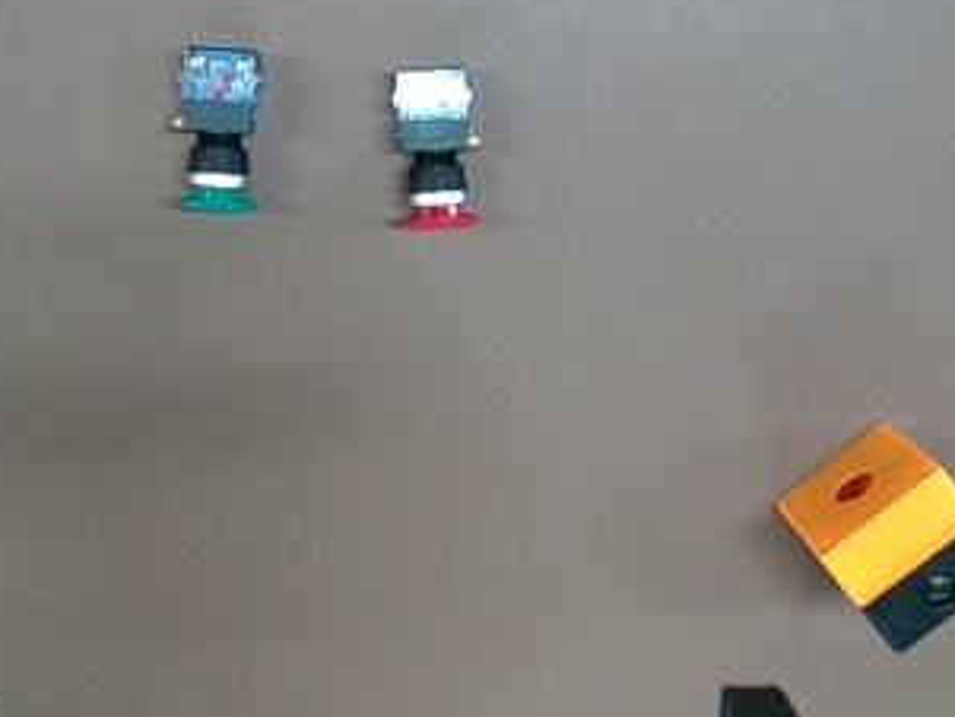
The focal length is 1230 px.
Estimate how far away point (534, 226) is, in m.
0.619
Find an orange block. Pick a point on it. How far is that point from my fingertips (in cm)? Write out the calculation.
Where the fingertips would meet: at (361, 712), depth ≈ 16.4 cm
Orange block: at (874, 512), depth ≈ 57.6 cm
Forward = object depth - fingertip depth = 57.6 - 16.4 = 41.2 cm
Right of the fingertips ≈ 21.4 cm
Down from the fingertips ≈ 5.7 cm
Straight-line distance = √(forward² + right² + down²) = √(41.2² + 21.4² + 5.7²) = 46.8 cm
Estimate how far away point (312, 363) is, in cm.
62.9
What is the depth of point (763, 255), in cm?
62.3
